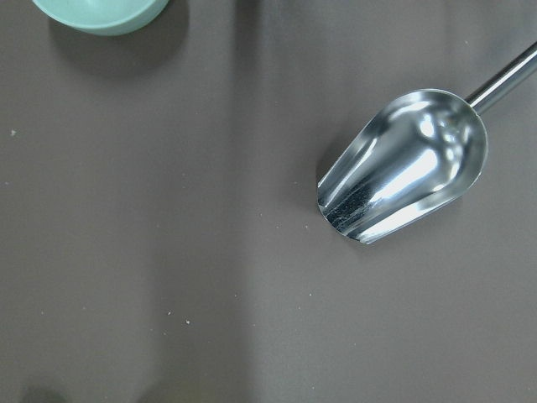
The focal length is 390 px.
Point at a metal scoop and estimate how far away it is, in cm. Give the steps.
Pixel: (416, 157)
Edges: (410, 92), (463, 193)
Apparent size = √((463 − 410)² + (193 − 92)²) = 114 px
True size ≈ 9.5 cm
Distance from the camera = focal length × true size ÷ apparent size = 390 × 9.5 ÷ 114 = 32.5 cm
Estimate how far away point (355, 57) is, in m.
0.358
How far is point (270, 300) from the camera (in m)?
0.358
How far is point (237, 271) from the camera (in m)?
0.360
